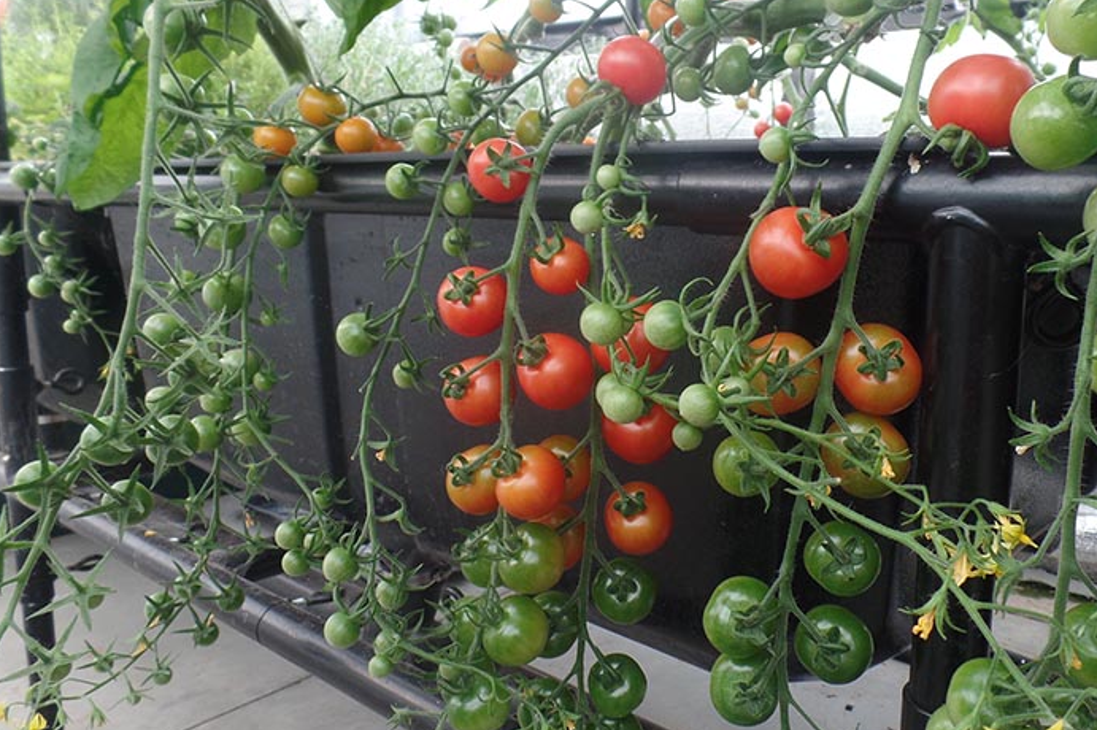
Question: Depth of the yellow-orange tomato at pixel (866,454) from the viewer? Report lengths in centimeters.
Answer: 30

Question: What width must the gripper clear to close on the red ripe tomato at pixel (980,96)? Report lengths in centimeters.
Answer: 3

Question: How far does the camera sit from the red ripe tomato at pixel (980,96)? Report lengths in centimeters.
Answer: 31

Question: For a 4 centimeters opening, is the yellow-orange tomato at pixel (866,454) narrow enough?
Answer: Yes

